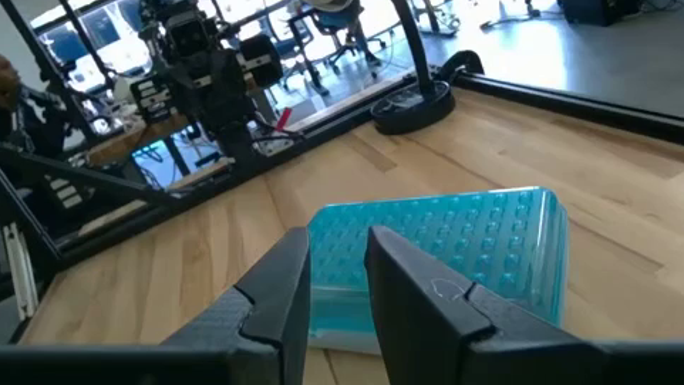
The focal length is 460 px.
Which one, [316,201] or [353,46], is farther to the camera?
[353,46]

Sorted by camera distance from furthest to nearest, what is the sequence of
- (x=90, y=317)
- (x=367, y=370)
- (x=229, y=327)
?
(x=90, y=317) → (x=367, y=370) → (x=229, y=327)

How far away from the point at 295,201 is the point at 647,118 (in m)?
0.400

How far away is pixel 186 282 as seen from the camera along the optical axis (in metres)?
0.535

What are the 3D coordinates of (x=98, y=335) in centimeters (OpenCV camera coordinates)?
(-27.1, 16.1, 49.7)

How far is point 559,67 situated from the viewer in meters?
2.861

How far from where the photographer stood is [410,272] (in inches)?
3.20

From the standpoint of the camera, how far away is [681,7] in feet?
9.710

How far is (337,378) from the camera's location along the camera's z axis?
331 mm

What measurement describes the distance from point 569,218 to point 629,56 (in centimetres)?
274.6

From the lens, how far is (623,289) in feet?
1.061

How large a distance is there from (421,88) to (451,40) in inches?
147.35

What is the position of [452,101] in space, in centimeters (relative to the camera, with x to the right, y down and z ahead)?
(16.4, -13.7, 70.1)

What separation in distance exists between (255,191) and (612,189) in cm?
46.9

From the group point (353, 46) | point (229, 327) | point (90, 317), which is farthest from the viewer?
point (353, 46)

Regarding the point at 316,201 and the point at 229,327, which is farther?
the point at 316,201

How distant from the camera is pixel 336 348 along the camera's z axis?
1.175ft

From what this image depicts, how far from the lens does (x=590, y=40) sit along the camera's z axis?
10.044 feet

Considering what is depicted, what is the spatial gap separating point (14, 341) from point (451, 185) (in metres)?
0.580

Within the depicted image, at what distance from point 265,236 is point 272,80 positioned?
0.686 feet

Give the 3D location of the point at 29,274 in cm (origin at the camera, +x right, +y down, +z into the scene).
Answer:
(-47.4, 12.5, 66.1)

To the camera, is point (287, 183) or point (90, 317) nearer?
point (90, 317)

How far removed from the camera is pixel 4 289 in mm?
736
